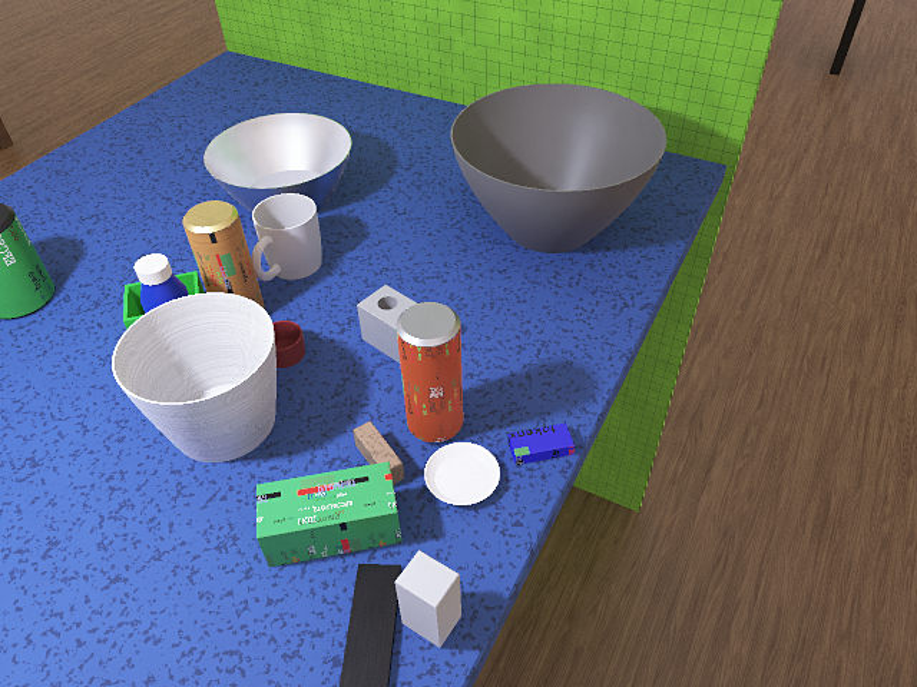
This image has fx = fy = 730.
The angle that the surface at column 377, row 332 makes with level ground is 90°.
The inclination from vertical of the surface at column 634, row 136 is 21°.
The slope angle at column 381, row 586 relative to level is 0°.
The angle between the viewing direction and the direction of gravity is 45°.
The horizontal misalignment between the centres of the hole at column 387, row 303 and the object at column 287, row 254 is 17.9 cm.
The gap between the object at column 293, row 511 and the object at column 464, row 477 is 2.8 cm.
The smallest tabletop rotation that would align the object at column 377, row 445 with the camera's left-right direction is 56°.
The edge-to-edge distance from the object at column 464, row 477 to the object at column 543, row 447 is 1.7 cm.
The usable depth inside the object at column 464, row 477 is 0.8 cm.
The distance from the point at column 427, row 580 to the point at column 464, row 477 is 14.7 cm.
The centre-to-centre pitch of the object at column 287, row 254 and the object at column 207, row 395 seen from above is 24.3 cm.
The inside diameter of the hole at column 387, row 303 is 2.1 cm.
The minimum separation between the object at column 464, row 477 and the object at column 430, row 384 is 0.9 cm.
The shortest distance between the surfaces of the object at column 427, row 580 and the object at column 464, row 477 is 7.7 cm.
